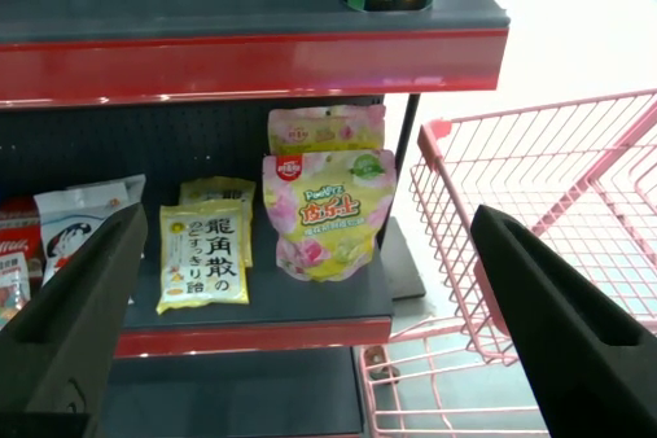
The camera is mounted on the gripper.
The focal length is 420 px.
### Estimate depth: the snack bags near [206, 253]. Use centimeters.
64.5 cm.

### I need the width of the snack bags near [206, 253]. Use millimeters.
122 mm.

